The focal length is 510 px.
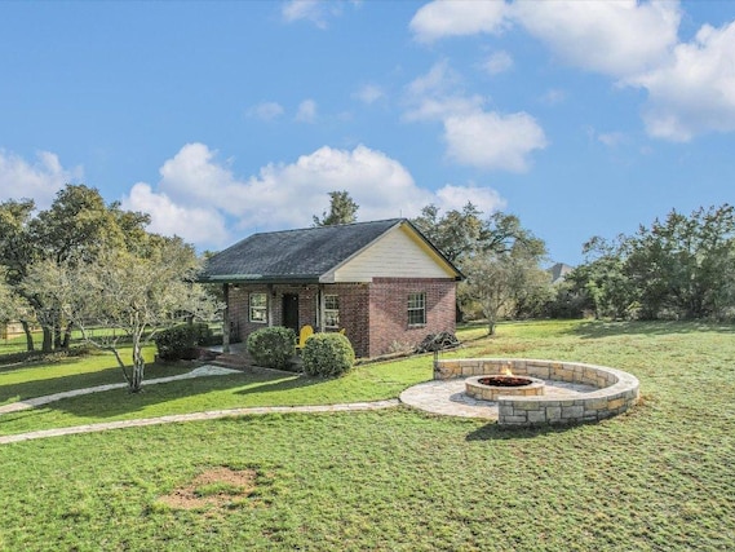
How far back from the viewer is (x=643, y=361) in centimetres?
1370

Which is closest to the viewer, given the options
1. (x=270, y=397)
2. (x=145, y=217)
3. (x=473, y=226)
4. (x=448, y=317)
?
(x=270, y=397)

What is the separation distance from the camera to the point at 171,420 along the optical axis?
32.5 feet

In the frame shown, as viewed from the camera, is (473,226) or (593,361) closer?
(593,361)

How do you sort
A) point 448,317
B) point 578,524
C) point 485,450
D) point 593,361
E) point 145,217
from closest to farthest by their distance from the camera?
point 578,524, point 485,450, point 593,361, point 448,317, point 145,217

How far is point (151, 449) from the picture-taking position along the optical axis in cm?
816

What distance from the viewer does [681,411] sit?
28.2 feet

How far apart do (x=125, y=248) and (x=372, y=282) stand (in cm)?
1169

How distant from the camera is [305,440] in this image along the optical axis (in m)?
8.20

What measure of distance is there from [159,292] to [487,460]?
979 cm

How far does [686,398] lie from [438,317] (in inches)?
439

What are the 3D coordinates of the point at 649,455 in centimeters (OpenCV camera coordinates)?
(369, 236, 684)

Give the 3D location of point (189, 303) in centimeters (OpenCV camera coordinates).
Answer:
(-489, 75, 1385)

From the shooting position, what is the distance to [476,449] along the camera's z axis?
742cm

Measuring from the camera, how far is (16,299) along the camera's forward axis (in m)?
19.4

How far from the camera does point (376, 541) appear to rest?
5115 mm

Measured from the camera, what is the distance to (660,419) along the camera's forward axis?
8.26 meters

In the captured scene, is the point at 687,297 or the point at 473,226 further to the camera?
the point at 473,226

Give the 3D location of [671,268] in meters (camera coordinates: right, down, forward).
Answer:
(15.53, -0.39, 26.73)

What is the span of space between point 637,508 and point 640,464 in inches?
45.5

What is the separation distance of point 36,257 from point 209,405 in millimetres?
15004

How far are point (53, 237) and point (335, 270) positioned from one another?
45.6ft
